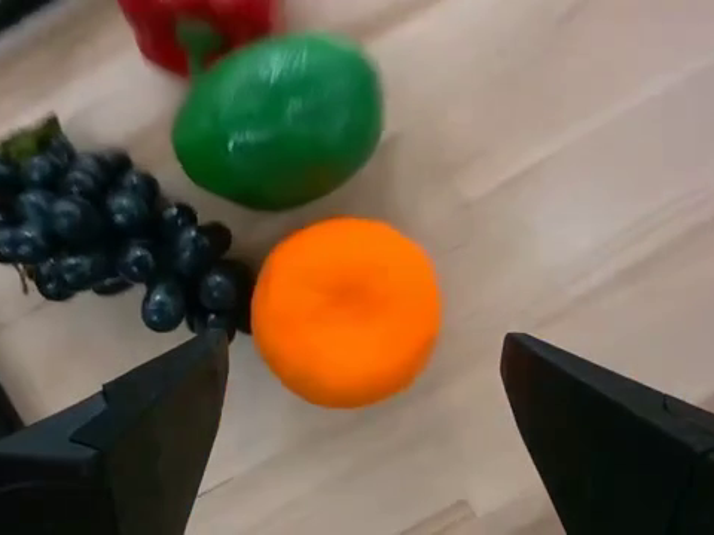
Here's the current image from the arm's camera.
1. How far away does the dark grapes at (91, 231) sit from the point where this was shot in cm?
Approximately 18.2 cm.
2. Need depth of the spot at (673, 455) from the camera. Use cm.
Approximately 6.4 cm.
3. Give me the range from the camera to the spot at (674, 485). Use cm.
Approximately 6.4 cm.
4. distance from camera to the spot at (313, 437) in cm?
Approximately 23.1 cm.
